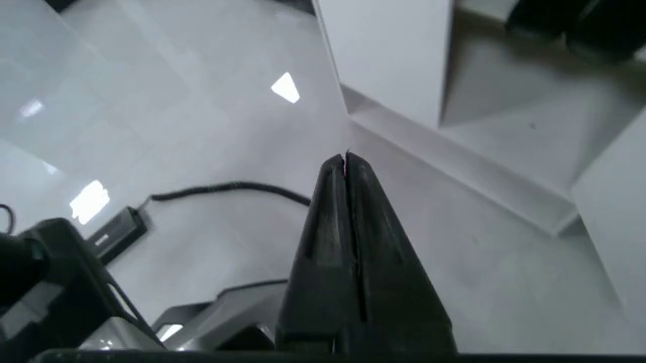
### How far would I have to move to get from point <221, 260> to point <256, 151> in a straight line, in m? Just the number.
0.336

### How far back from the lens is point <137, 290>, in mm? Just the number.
912

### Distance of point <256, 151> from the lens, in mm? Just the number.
1010

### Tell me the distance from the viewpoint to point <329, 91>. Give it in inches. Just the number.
40.4

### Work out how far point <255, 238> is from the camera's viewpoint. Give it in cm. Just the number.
89.0

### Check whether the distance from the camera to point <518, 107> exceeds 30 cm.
yes

